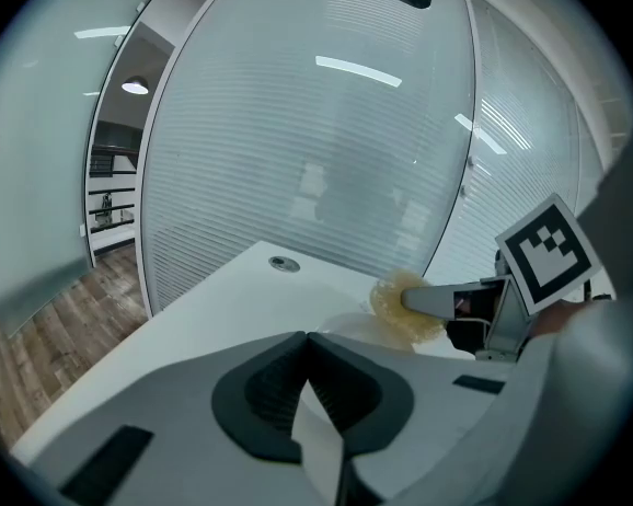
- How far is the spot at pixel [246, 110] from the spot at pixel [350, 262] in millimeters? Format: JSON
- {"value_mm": 538}
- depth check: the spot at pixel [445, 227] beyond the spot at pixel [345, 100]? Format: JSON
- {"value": true}
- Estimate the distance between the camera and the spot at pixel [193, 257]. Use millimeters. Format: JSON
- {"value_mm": 506}
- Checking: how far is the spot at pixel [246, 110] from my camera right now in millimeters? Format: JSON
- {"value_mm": 353}
